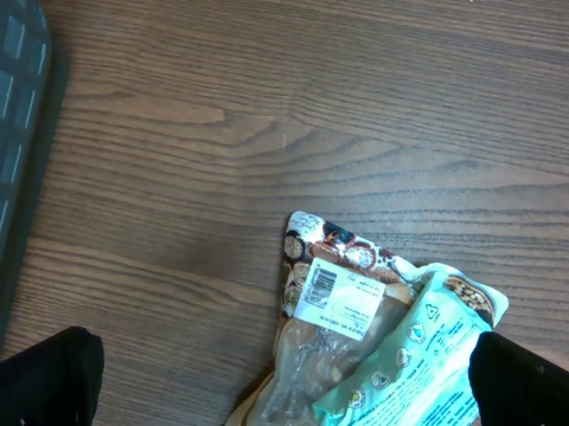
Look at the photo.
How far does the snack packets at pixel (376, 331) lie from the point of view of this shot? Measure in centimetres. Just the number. 24.2
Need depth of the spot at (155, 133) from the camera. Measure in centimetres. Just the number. 28.8
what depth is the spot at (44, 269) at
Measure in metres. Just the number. 0.284
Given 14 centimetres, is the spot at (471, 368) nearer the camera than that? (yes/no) yes
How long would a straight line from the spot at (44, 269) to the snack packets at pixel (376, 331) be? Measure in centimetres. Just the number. 24.3
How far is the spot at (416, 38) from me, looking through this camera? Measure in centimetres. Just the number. 28.5
